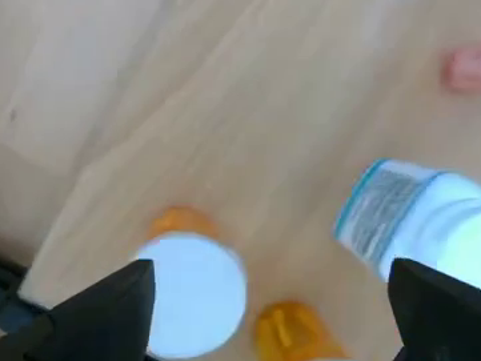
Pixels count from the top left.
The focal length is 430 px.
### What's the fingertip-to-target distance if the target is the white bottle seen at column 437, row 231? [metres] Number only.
0.077

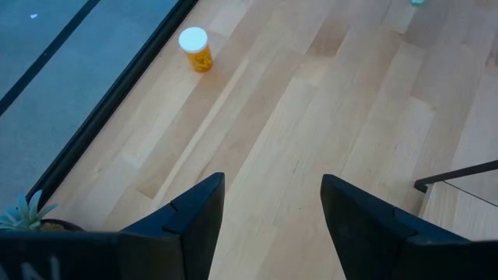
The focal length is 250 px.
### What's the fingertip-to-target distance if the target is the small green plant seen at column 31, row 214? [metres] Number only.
0.354

